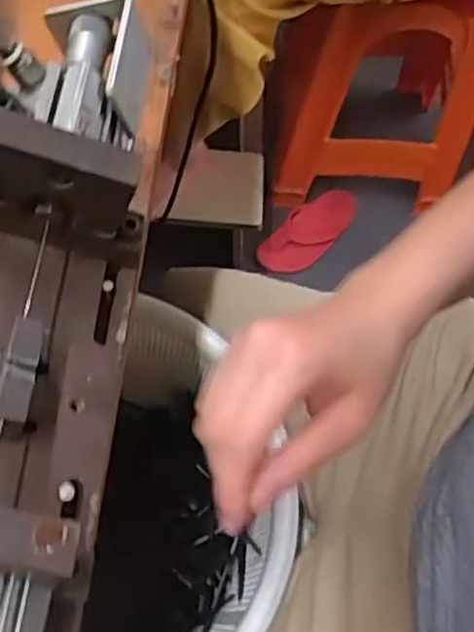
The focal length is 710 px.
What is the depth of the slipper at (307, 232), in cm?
129.6
